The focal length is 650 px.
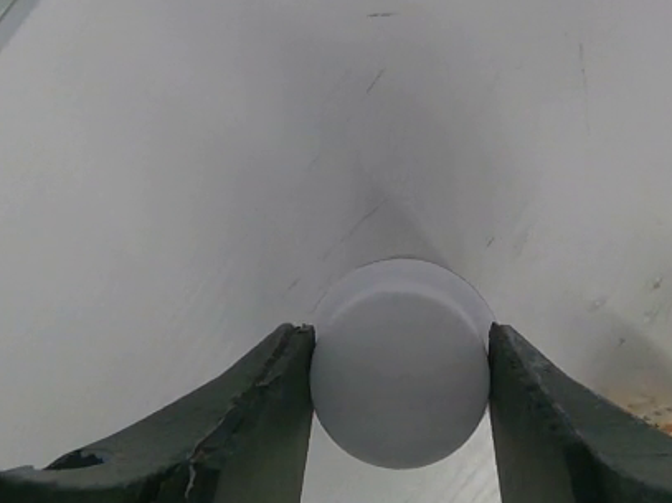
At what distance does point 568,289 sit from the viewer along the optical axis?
0.228 meters

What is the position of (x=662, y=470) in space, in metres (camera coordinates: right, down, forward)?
(0.034, 0.023, 0.064)

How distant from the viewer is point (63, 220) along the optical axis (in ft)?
0.803

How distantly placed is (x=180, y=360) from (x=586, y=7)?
0.197 m

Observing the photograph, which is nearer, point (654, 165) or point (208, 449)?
point (208, 449)

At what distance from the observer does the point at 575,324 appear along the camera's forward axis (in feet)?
0.745

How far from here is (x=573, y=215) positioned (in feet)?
0.750

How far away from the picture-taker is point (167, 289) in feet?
0.790

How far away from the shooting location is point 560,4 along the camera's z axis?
0.759 ft

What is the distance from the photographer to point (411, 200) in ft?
0.768

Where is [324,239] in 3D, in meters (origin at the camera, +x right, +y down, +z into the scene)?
(-0.004, -0.004, 0.236)

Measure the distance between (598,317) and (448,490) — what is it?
8.3cm

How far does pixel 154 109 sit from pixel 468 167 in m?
0.116

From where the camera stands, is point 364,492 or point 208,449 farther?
point 364,492

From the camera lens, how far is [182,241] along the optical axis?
0.790 ft

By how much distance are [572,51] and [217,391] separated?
191 mm

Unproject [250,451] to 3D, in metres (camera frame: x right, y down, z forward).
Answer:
(-0.012, 0.028, 0.091)

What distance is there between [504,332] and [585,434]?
0.053 m

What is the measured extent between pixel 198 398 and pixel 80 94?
0.182m

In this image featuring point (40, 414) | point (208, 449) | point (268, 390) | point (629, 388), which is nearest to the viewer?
point (208, 449)

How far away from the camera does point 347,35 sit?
238 millimetres

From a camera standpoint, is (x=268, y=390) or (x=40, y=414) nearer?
(x=268, y=390)

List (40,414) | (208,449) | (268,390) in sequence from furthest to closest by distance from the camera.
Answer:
(40,414)
(268,390)
(208,449)
